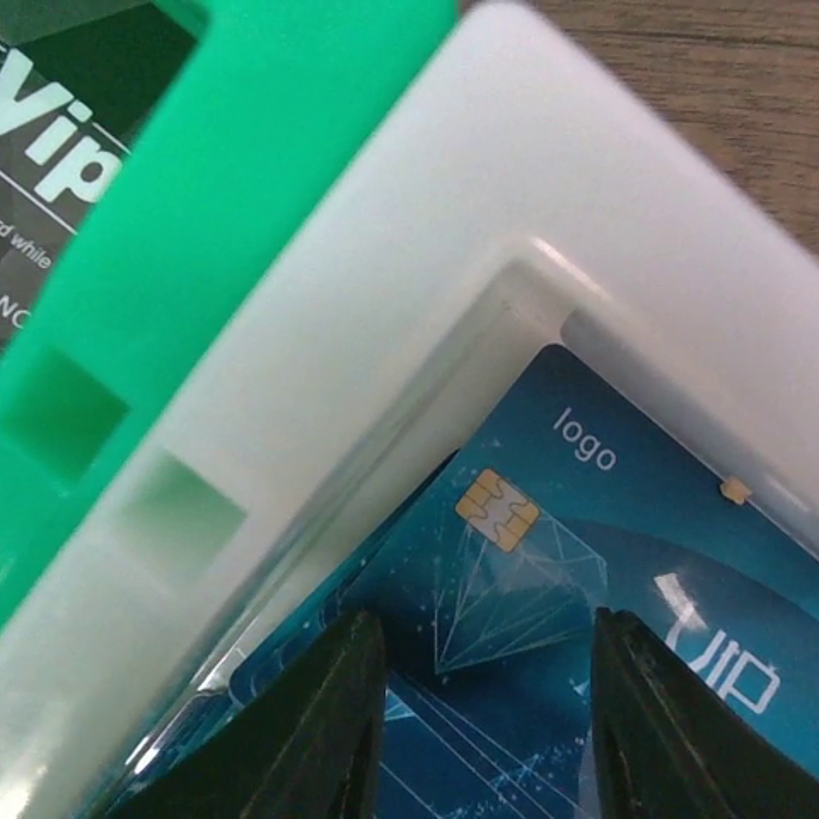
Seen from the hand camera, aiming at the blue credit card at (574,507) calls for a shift up.
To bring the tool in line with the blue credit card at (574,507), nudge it right.
